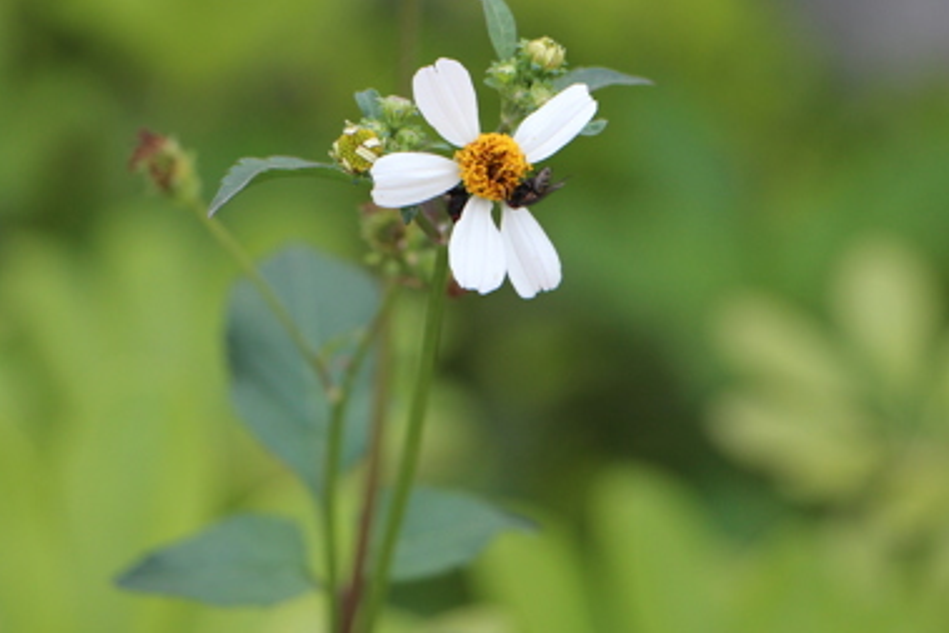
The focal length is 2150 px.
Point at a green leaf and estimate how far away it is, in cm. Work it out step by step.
Pixel: (284, 369)
Endpoints: (299, 476), (304, 248)
Apparent size = sqrt((304 - 299)^2 + (476 - 248)^2) = 228 px
Actual size: about 3.5 cm
Depth = focal length * actual size / apparent size = 2150 * 3.5 / 228 = 33.0 cm
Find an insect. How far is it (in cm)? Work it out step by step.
Pixel: (517, 196)
Endpoints: (449, 206), (564, 181)
Apparent size = sqrt((564 - 449)^2 + (206 - 181)^2) = 118 px
Actual size: about 1.5 cm
Depth = focal length * actual size / apparent size = 2150 * 1.5 / 118 = 27.3 cm
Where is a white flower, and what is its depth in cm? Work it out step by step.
Pixel: (484, 178)
Endpoints: (454, 61), (527, 298)
Apparent size = sqrt((527 - 454)^2 + (298 - 61)^2) = 248 px
Actual size: about 3.0 cm
Depth = focal length * actual size / apparent size = 2150 * 3.0 / 248 = 26.0 cm
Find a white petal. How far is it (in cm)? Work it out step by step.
Pixel: (557, 123)
Endpoints: (522, 148), (589, 93)
Apparent size = sqrt((589 - 522)^2 + (148 - 93)^2) = 87 px
Actual size: about 1.1 cm
Depth = focal length * actual size / apparent size = 2150 * 1.1 / 87 = 27.2 cm
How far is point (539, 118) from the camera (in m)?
0.262
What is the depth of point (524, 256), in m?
0.261
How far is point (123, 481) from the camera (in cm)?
42.1
